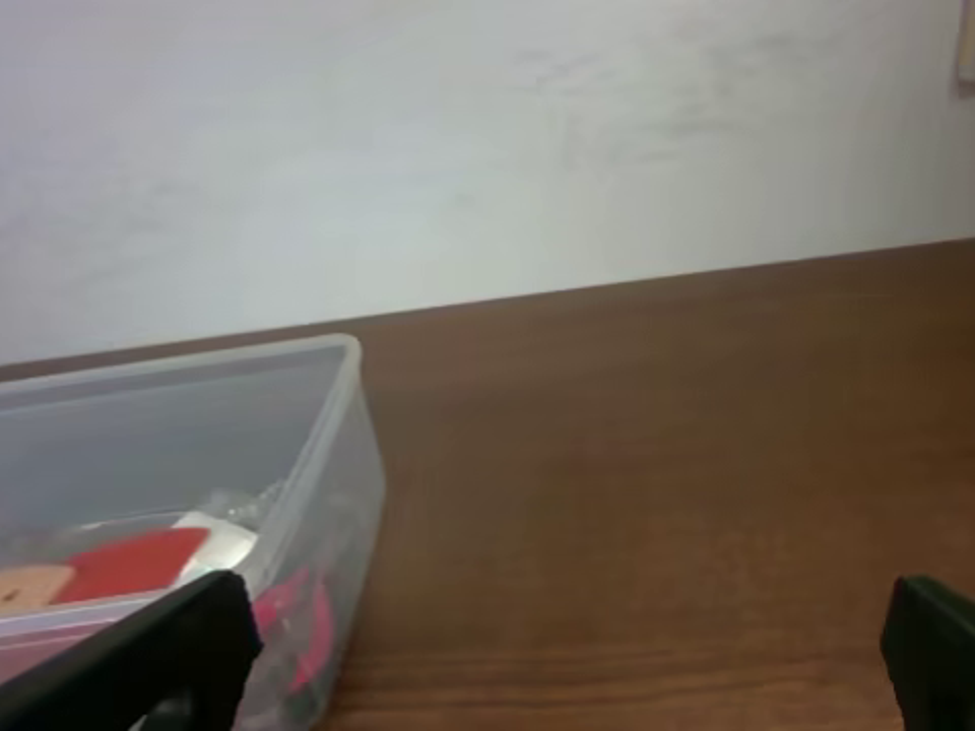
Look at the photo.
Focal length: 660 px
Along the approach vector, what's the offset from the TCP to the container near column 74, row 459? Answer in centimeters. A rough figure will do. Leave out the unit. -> 26
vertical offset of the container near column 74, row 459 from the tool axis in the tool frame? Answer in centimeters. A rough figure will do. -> down 14
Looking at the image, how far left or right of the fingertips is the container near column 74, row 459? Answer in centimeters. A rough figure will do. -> left 29
